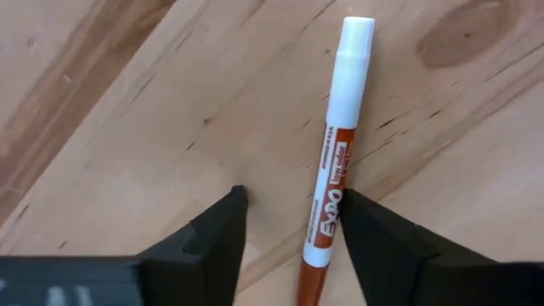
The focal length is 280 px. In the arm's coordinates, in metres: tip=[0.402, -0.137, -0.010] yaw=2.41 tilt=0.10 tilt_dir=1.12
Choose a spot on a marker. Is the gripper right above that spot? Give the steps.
Marker: at (358, 29)
Spot straight below the gripper: (299, 203)
Offset right in the image ≈ 0.009 m
Offset up in the image ≈ 0.063 m
Image right, in the arm's axes = (cos(yaw), sin(yaw)) = (cos(2.41), sin(2.41)) = (-0.744, 0.668)
Image up, in the arm's axes = (-sin(yaw), cos(yaw)) = (-0.668, -0.744)
Move = offset right × image right + offset up × image up = 0.009 × (-0.744, 0.668) + 0.063 × (-0.668, -0.744) = (-0.049, -0.041) m
Goal = tip + move = (0.402, -0.137) + (-0.049, -0.041) = (0.353, -0.178) m
Length of the move = √((-0.049)² + (-0.041)²) = 0.064 m
Lined up (within 0.02 m)? 0.064 ≥ 0.02, so no
